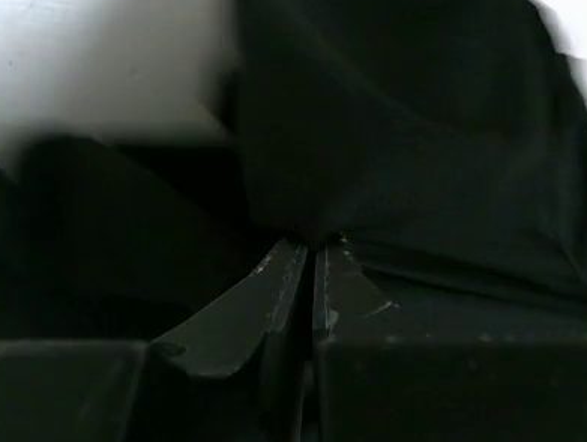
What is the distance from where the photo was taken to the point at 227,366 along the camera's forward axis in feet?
0.22

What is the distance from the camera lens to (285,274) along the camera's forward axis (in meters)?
0.11

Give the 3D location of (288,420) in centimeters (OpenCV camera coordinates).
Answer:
(-0.1, 3.3, 10.1)

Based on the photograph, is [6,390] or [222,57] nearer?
[6,390]

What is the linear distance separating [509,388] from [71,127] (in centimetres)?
29.3

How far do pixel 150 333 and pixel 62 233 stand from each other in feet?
0.22

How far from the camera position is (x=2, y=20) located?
26.8 cm

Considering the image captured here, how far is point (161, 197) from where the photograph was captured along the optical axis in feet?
1.01

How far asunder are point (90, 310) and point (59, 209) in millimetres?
52

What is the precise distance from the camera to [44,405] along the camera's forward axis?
34 millimetres

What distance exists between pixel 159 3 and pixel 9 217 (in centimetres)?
12.6

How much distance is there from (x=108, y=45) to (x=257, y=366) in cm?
26.1

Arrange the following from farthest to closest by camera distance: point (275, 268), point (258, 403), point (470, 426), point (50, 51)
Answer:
point (50, 51) → point (275, 268) → point (258, 403) → point (470, 426)

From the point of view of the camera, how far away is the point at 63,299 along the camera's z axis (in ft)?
0.97

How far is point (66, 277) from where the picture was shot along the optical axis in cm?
29.3

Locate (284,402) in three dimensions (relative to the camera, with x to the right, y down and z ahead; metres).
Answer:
(-0.001, 0.028, 0.095)

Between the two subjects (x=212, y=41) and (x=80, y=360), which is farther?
(x=212, y=41)

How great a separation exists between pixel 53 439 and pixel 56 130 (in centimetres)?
28.2

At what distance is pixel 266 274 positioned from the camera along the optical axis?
11.0 cm

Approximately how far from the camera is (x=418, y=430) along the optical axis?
31mm

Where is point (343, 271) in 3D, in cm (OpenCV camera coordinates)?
(0.9, 0.9, 11.1)

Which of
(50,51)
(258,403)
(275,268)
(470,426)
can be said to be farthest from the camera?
(50,51)

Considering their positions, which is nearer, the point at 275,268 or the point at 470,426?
the point at 470,426
